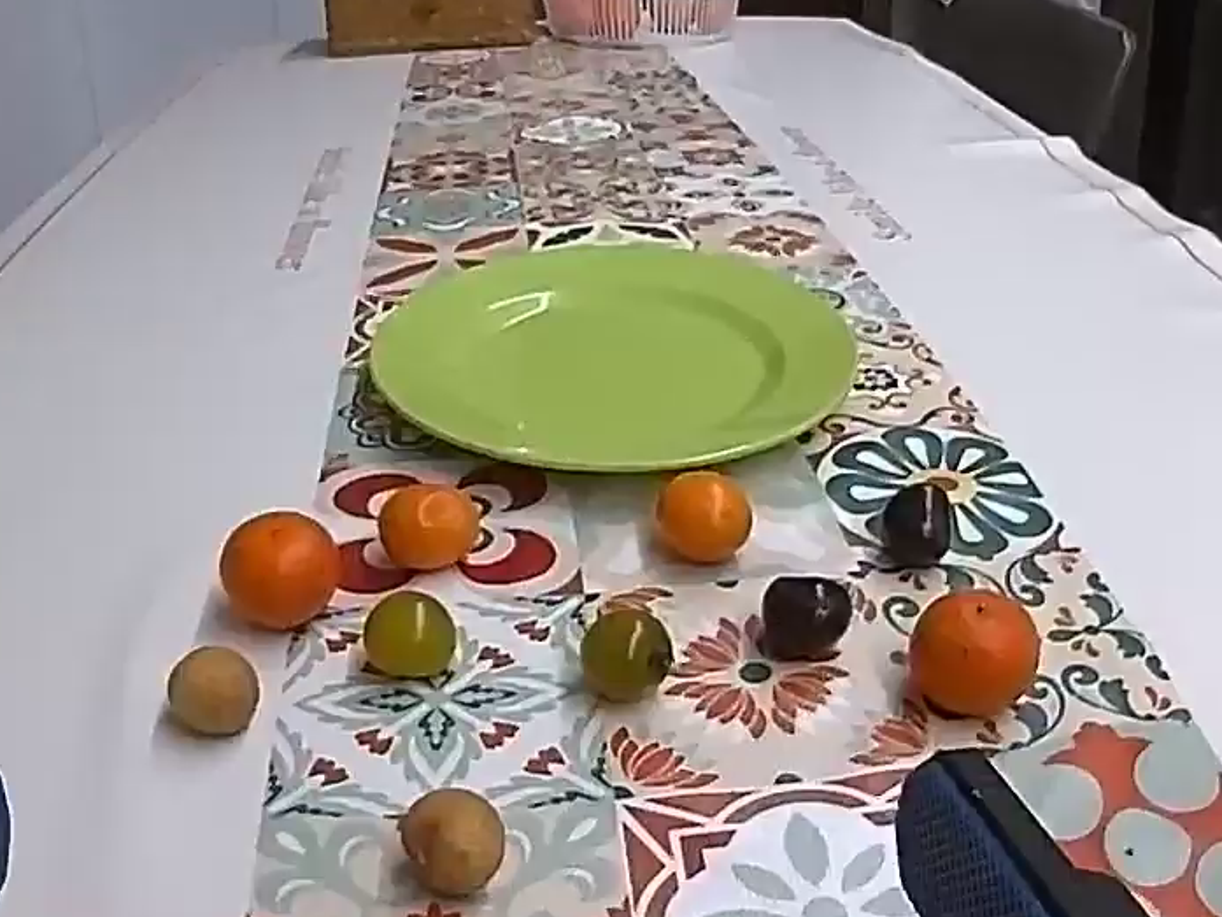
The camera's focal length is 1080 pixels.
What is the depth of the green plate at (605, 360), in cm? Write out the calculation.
True span ≈ 21.6 cm
Edge pixels: (372, 349), (854, 365)
Span in the image = √((854 - 372)² + (365 - 349)²) = 482 px
Distance = focal length · true span / span in the image = 1080 · 21.6 / 482 = 48.4 cm
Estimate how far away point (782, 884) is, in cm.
25.3
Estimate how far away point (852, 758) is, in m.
0.287
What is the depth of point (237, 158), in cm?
87.6
